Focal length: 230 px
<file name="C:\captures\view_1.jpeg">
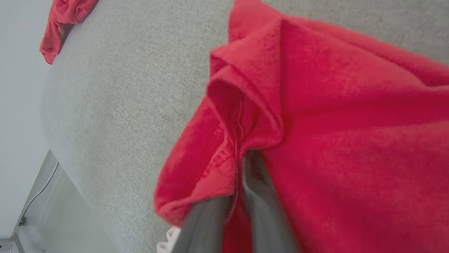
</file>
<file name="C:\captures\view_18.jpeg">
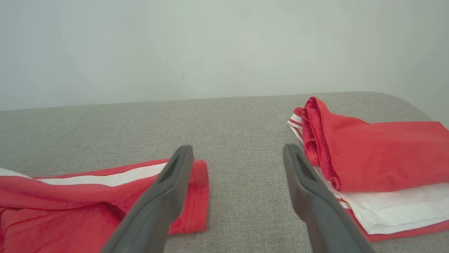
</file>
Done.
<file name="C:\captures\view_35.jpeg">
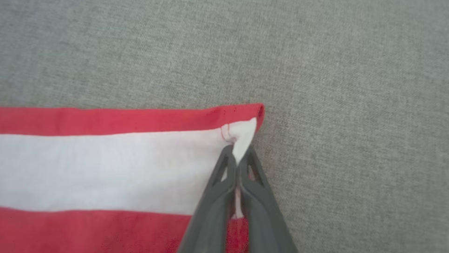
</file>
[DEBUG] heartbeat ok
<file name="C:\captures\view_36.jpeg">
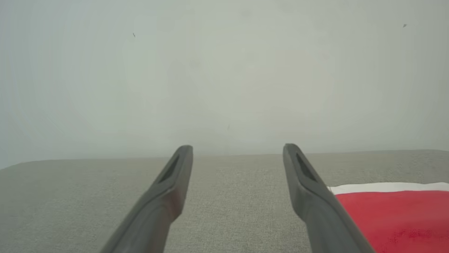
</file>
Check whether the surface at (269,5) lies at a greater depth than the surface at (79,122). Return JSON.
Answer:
{"estimate": false}
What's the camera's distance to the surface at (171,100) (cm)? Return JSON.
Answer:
{"estimate_cm": 59.7}
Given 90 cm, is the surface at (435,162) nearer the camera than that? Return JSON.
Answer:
{"estimate": true}
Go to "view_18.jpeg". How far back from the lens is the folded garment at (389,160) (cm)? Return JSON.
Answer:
{"estimate_cm": 21.3}
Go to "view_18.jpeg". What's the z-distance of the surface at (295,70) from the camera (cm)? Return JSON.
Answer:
{"estimate_cm": 57.6}
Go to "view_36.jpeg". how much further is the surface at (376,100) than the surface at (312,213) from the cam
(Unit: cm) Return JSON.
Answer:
{"estimate_cm": 41.0}
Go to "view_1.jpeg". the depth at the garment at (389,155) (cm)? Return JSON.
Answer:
{"estimate_cm": 8.5}
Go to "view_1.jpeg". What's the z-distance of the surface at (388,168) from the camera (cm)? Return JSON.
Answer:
{"estimate_cm": 8.2}
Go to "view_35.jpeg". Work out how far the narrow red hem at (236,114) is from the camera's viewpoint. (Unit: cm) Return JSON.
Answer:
{"estimate_cm": 11.4}
